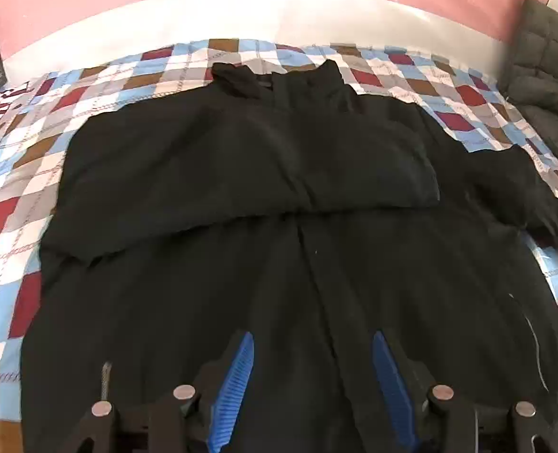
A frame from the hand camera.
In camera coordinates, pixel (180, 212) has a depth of 22.1 centimetres.
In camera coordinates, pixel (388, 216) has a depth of 26.1 centimetres.
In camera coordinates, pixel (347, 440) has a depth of 13.2 centimetres.
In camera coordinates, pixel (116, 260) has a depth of 20.6 centimetres.
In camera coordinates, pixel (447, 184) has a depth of 30.0 centimetres.
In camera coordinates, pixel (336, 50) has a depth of 63.5 centimetres.
